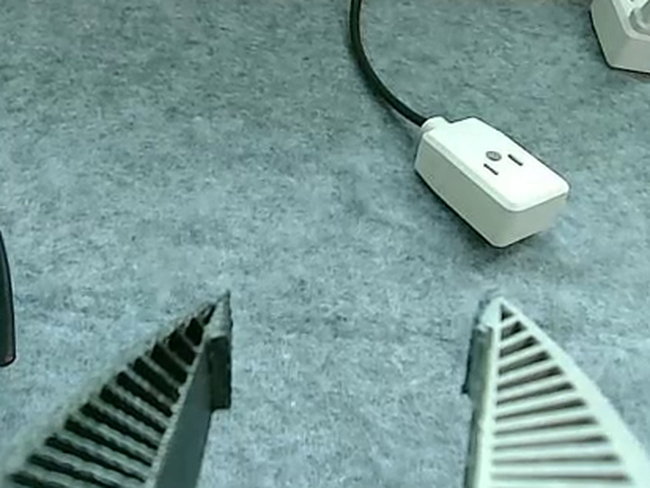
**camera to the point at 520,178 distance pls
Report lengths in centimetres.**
24.9 cm.

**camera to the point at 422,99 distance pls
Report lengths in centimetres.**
30.2 cm.

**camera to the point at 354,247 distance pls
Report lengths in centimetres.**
24.6 cm.

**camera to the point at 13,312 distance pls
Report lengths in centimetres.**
20.5 cm.

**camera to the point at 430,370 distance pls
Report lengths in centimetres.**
22.3 cm.

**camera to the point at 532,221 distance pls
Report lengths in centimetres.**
24.9 cm.

